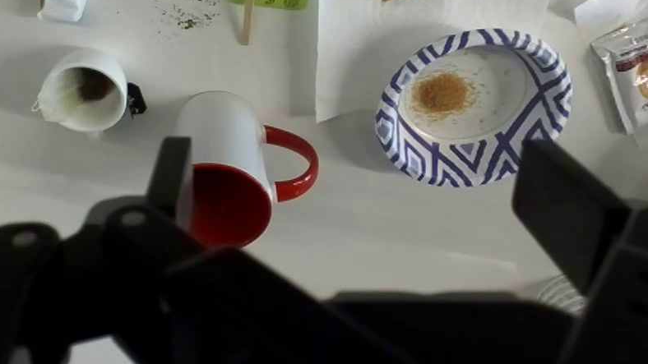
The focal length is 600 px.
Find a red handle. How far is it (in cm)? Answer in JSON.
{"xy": [290, 188], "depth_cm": 45.7}
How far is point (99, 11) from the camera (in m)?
0.473
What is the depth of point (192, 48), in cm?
49.2
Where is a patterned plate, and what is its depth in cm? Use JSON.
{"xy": [451, 149], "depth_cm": 53.1}
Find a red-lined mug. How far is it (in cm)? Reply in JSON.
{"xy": [236, 192], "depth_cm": 46.4}
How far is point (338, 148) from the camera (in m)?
0.549
